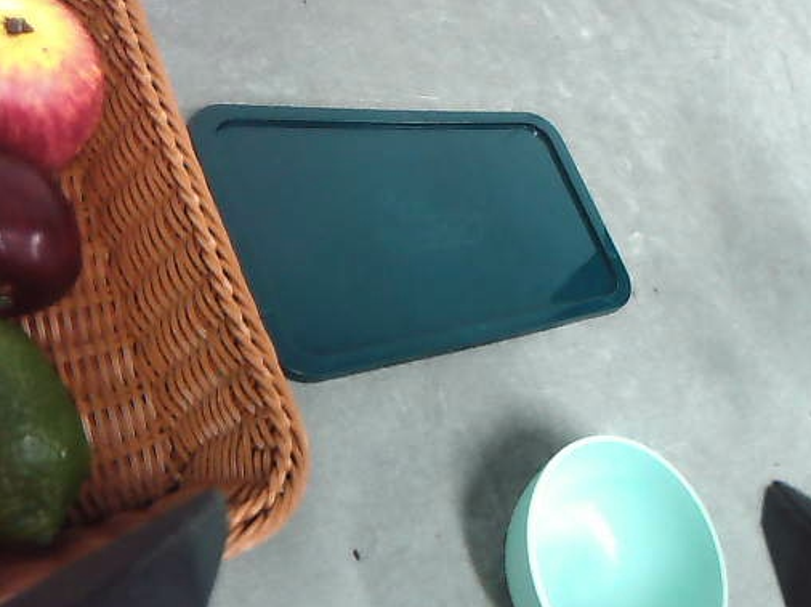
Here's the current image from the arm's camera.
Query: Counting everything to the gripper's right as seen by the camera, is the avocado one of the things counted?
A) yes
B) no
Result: B)
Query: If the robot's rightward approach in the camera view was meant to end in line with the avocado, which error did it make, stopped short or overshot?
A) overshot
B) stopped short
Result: A)
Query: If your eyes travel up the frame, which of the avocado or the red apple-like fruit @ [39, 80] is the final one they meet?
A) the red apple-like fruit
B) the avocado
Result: A)
